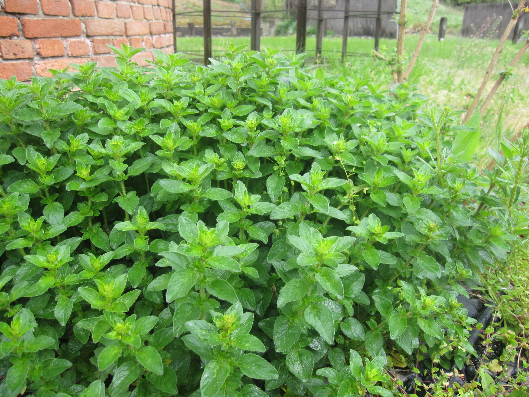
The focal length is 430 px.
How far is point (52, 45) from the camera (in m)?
1.438
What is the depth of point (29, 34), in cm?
136.2
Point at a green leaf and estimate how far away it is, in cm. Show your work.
Position in the image: (467, 139)
Endpoints: (460, 158), (478, 113)
Apparent size = √((478 − 460)² + (158 − 113)²) = 48 px
Actual size ≈ 12.7 cm
Distance = focal length × actual size ÷ apparent size = 430 × 12.7 ÷ 48 = 113.8 cm
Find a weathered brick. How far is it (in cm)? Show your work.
Position in the image: (51, 27)
Endpoints: (22, 27), (80, 28)
Apparent size = √((80 − 22)² + (28 − 27)²) = 58 px
Actual size ≈ 19.4 cm
Distance = focal length × actual size ÷ apparent size = 430 × 19.4 ÷ 58 = 143.8 cm
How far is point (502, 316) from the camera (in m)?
1.084
